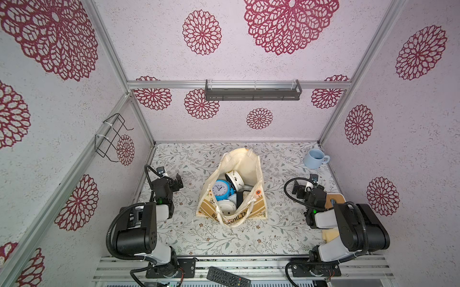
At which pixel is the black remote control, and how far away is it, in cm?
(214, 274), 72.3 cm
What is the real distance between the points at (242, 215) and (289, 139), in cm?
72.7
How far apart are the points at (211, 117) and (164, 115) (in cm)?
28.9
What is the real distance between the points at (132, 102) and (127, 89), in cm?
7.7
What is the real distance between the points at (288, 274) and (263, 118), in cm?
84.3
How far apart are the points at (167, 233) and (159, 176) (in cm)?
28.5
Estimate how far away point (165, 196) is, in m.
0.725
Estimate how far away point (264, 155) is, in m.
1.169
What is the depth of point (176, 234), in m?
0.843
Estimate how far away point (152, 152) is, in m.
1.213
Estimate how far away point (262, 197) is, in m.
0.784
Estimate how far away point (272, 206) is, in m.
0.936
